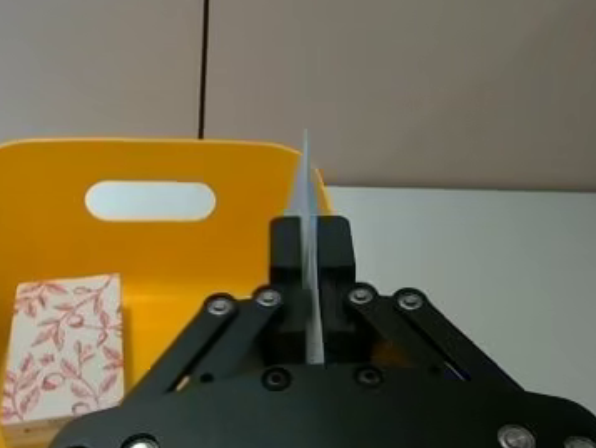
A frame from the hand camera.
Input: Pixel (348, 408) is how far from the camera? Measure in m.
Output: 0.117 m
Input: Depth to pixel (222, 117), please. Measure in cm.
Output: 54.4 cm
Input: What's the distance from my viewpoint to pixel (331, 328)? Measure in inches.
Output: 6.1 in
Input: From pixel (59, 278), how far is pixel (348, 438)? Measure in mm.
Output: 378 mm
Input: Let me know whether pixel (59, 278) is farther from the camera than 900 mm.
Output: No
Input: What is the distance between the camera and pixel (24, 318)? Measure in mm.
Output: 387 mm
